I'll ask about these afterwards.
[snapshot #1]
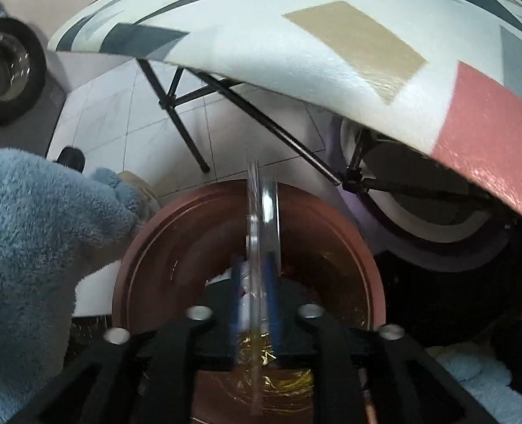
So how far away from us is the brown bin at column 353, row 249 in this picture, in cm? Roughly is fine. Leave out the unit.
22

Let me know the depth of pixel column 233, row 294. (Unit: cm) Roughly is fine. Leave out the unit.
9

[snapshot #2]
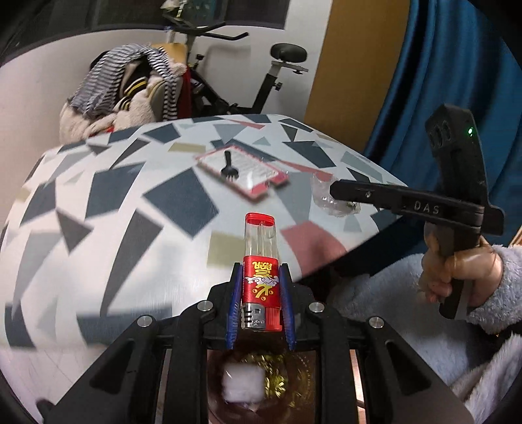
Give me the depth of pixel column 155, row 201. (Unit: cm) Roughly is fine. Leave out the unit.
27

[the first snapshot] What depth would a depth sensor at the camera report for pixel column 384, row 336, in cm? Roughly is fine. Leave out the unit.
7

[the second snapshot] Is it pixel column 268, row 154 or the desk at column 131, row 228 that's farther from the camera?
pixel column 268, row 154

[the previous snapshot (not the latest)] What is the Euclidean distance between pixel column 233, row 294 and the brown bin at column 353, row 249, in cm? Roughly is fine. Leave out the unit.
16

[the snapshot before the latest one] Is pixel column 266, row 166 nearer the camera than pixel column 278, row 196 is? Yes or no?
no

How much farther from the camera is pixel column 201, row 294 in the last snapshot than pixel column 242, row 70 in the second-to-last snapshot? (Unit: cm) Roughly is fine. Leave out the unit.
7

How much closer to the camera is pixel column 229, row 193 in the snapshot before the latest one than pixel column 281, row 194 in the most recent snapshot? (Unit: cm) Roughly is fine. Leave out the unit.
7

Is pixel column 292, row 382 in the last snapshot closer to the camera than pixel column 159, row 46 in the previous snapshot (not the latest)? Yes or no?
no

